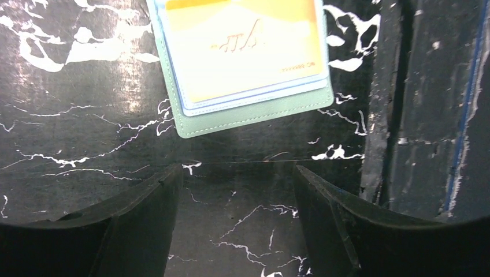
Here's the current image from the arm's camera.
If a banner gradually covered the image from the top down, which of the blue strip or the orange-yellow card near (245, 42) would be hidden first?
the orange-yellow card
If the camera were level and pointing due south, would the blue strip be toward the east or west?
west
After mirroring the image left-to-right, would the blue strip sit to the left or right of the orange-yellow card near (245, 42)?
left
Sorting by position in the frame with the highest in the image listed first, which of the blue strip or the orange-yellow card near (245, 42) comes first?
the orange-yellow card
